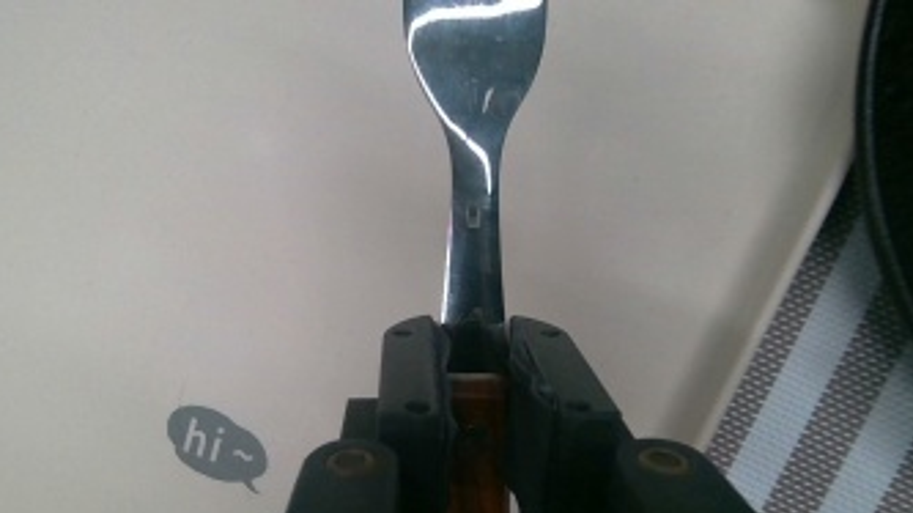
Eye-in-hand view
Hey, how wide's the grey speech bubble at pixel (220,448) (m)?
Answer: 0.018 m.
Along the viewing direction, how far away is the beige tray at pixel (143,174) (m)?
Answer: 0.176 m.
What's the real length of the grey speech bubble at pixel (220,448), longest dimension (m)?
Answer: 0.032 m.
